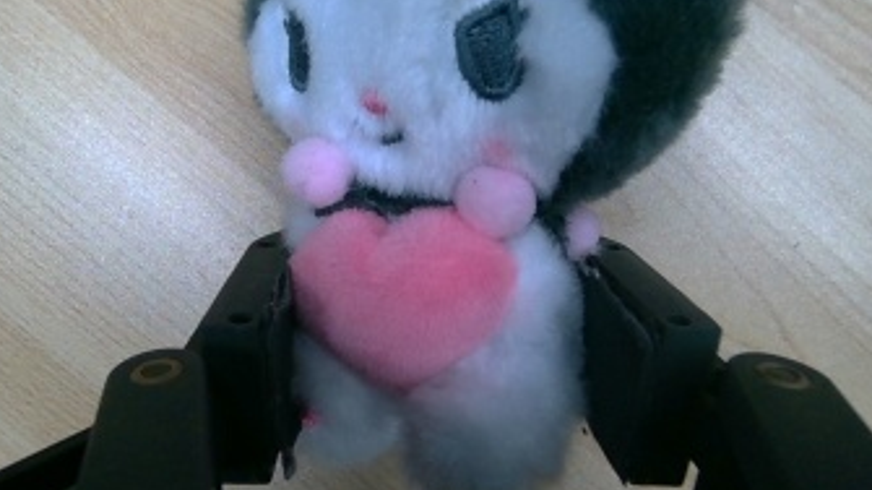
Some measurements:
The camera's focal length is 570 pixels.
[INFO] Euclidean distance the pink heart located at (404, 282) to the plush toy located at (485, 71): 2.8 centimeters.
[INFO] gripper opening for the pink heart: 2.6 centimeters.
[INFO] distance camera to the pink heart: 7.1 centimeters.
